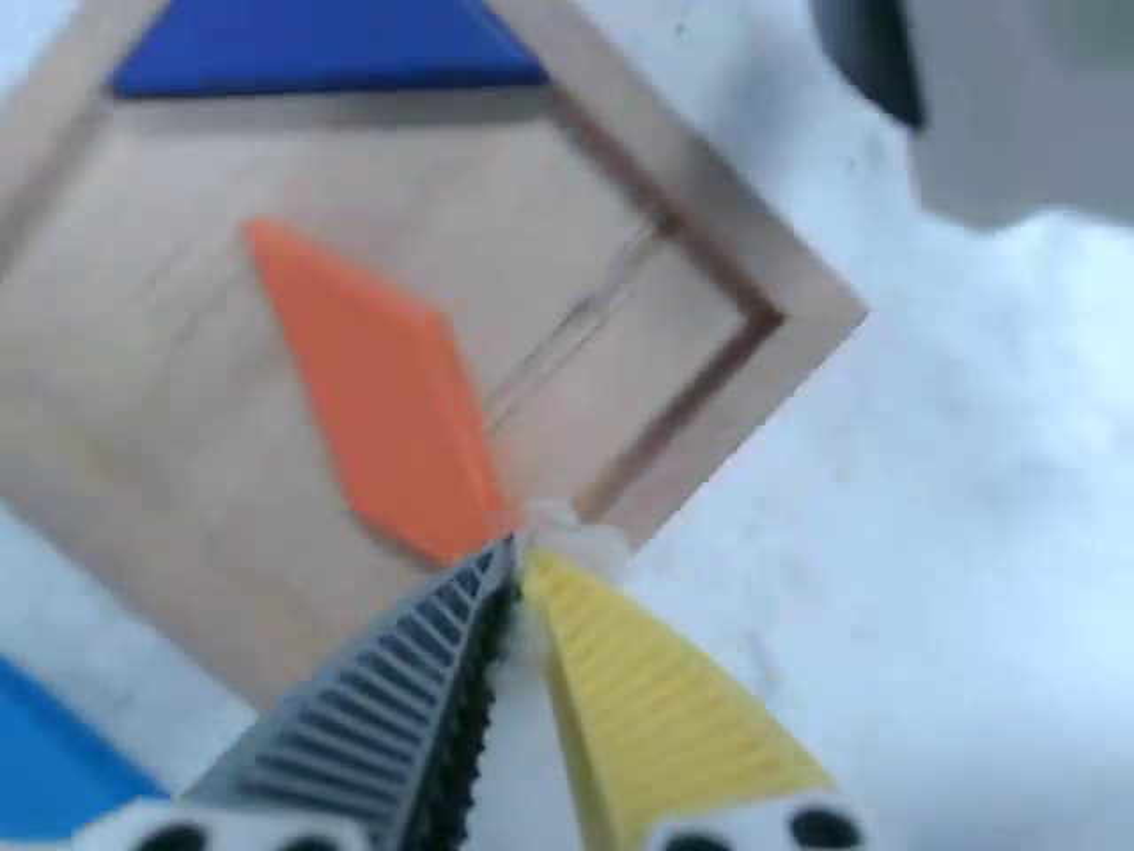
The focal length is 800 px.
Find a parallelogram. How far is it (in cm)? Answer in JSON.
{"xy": [371, 401], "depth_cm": 12.8}
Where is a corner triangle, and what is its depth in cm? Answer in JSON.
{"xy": [319, 46], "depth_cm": 12.4}
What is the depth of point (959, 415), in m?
0.141
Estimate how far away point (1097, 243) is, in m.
0.136
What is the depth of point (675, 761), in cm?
8.4
